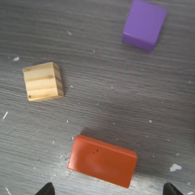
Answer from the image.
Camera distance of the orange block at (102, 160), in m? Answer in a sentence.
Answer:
The range from the camera to the orange block at (102, 160) is 0.119 meters.
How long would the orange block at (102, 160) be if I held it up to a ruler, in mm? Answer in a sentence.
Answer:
At its longest, the orange block at (102, 160) measures roughly 60 millimeters.
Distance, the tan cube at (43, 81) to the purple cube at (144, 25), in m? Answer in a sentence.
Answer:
The segment joining the tan cube at (43, 81) and the purple cube at (144, 25) has a length of 0.100 meters.
